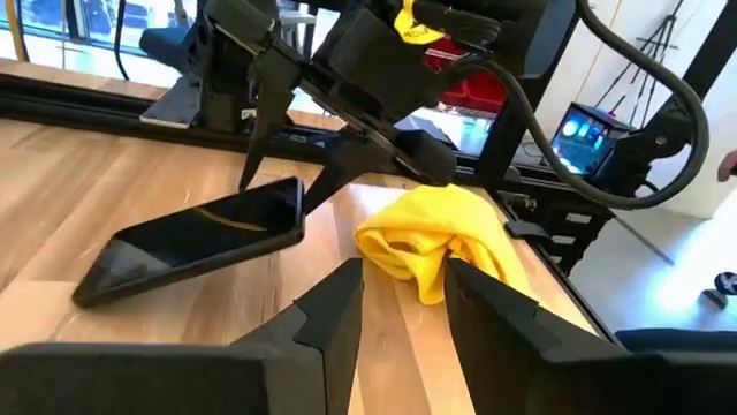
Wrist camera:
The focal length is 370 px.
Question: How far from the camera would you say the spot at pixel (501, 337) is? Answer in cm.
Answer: Approximately 7.1 cm.

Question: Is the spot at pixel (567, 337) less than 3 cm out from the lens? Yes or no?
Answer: No

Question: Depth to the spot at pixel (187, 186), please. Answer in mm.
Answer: The camera is 357 mm from the spot at pixel (187, 186).

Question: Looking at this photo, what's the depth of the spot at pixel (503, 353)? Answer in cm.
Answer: I'd estimate 7.0 cm.

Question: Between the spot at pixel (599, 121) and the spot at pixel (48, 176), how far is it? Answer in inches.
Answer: approx 93.1 in

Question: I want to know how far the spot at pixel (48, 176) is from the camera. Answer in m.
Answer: 0.317 m.

